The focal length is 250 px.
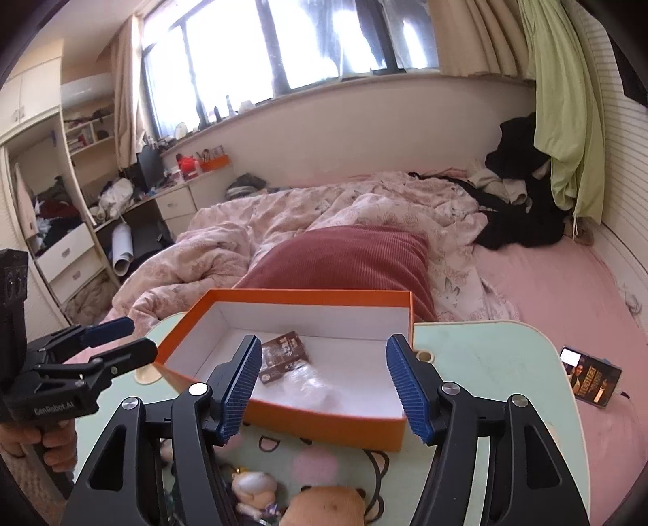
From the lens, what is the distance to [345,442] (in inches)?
6.01

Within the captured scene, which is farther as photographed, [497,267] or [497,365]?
[497,267]

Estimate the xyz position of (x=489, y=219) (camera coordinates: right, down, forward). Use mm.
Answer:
(562, -180, 634)

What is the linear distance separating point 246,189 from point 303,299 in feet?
4.20

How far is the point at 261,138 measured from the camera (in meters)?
1.21

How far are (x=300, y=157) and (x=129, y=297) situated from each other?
3.453 ft

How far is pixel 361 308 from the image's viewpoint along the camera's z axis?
0.24 m

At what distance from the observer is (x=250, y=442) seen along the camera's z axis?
0.17m

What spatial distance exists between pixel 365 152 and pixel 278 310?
3.532 ft

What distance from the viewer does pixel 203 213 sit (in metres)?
0.90

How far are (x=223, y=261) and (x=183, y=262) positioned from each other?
0.11 metres

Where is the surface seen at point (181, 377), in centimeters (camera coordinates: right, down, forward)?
(-11.7, 9.1, 18.6)

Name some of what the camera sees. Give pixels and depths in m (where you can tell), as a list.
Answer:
- pack [283, 356]: 0.252 m
- box [324, 429]: 0.145 m
- phone [591, 378]

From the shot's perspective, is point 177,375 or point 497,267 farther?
point 497,267

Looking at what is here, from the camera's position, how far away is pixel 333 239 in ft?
1.22

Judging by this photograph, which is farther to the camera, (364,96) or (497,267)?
(364,96)

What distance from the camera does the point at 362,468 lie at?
0.14 m

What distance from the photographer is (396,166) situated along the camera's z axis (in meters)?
1.08
